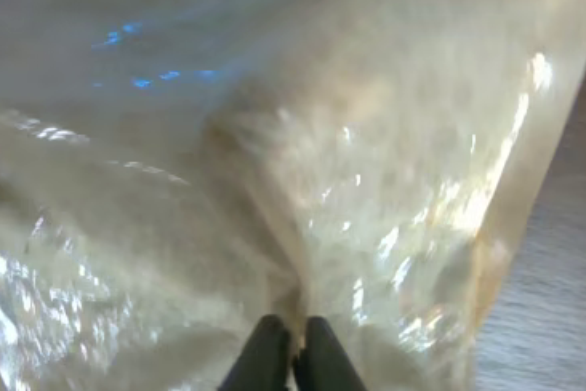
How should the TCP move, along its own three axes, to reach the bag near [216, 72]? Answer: 1.7cm to the left, then 3.8cm up, then 4.3cm forward
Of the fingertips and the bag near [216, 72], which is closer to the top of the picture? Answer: the bag near [216, 72]
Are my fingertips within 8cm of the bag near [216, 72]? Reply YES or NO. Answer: YES
